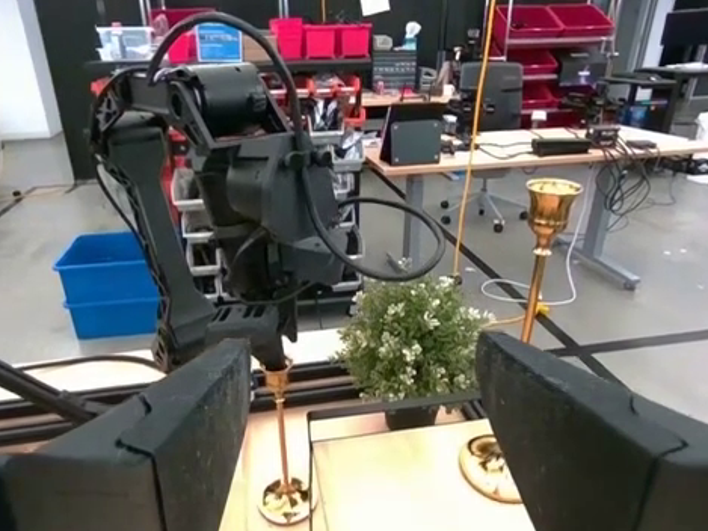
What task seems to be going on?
A robot seems to be handling or arranging gold candlesticks on a table.
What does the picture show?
A black robot arm reaches down to a gold candlestick on a light tabletop, with another gold candlestick and a potted plant nearby in a cluttered workshop.
Which of the two, the tall candlestick @ 553,208 or the spot at 461,119, is further from the camera?
the spot at 461,119
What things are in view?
Robot arm, gripper jaws, two gold candlesticks, potted plant, blue bins, red bins, desk, office chair, cables.
